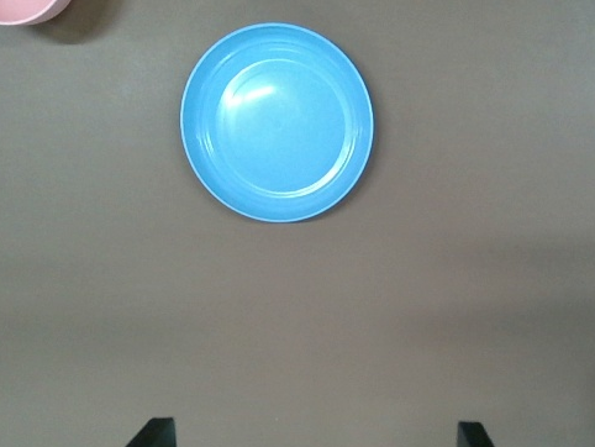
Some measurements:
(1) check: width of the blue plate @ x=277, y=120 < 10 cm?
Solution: no
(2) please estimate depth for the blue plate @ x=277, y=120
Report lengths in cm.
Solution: 50.3 cm
